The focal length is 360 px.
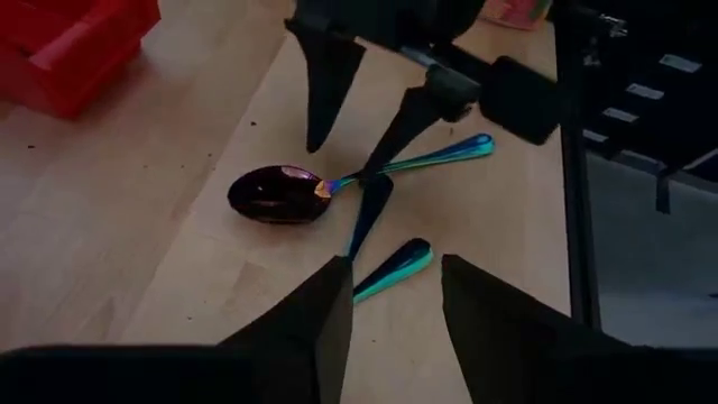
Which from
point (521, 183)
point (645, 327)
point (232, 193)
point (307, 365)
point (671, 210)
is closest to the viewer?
point (307, 365)

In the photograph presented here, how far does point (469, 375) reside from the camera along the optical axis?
0.085 m

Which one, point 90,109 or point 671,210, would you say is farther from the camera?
point 671,210

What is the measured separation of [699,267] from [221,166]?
2.079 meters

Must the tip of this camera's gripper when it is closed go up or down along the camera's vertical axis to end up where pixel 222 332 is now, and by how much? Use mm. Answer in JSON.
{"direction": "down", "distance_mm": 49}

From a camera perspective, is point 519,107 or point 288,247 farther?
point 288,247

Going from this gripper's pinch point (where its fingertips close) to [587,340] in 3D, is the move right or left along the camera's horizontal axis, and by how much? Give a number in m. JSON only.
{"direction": "right", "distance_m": 0.027}

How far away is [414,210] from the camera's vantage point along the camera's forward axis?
25.4 cm

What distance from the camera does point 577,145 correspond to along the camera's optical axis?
31.8 cm

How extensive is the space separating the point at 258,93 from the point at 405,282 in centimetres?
17.7

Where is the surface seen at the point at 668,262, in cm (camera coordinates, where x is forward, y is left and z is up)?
(155.6, -132.6, -24.5)

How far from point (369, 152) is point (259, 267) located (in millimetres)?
115

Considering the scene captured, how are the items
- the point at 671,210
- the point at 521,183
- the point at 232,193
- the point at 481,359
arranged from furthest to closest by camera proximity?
the point at 671,210 > the point at 521,183 > the point at 232,193 > the point at 481,359

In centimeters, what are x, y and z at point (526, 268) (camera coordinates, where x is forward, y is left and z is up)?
(25.0, -11.4, -4.4)

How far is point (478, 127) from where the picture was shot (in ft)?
1.000

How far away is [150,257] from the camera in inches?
8.10

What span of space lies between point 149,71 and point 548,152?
0.323 meters

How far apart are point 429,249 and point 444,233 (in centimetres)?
2.1

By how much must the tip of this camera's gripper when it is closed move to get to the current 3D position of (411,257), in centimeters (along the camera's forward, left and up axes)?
(12.2, -2.1, -1.4)

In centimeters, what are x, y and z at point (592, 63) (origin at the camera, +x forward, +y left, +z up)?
(49.6, -31.9, 19.6)

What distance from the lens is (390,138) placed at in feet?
0.685

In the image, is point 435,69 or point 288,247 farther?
point 288,247

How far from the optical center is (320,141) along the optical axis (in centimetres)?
24.0

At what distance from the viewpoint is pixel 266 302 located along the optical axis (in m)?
0.206

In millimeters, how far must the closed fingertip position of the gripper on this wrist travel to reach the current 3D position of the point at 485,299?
37

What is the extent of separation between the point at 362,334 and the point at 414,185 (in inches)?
4.39

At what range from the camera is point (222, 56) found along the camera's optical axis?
0.942 ft
